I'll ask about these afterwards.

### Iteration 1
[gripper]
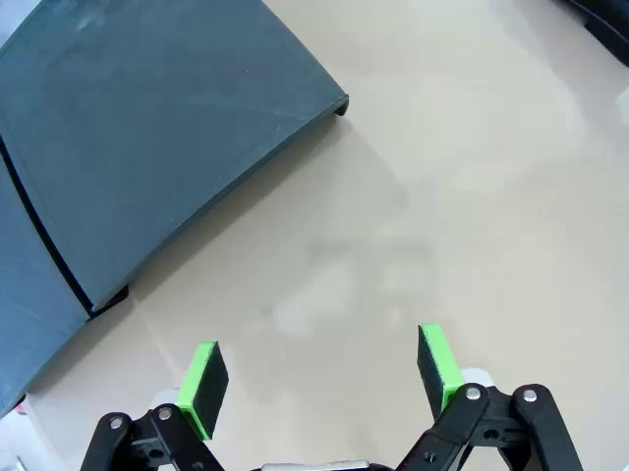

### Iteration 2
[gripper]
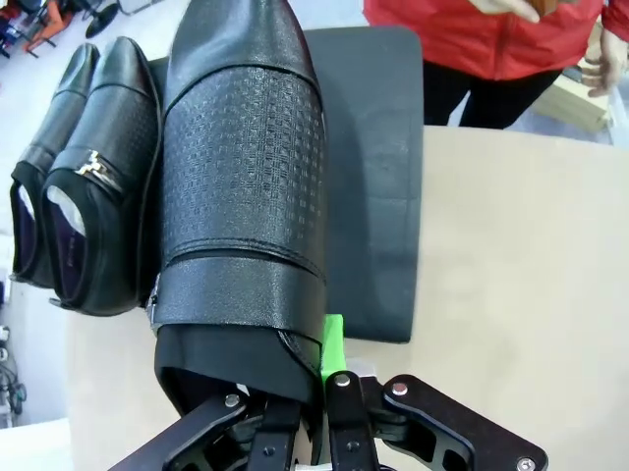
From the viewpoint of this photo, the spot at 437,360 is 12.2 inches away.
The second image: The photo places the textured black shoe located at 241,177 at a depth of 4.6 inches.
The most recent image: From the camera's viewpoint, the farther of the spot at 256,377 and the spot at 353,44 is the spot at 353,44.
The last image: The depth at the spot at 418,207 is 10.2 inches.
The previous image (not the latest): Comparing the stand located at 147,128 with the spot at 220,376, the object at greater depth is the stand located at 147,128.
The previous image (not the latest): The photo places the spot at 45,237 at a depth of 8.1 inches.
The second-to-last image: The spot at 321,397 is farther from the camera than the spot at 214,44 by 1.8 inches.
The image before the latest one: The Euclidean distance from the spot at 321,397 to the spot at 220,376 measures 5.0 inches.
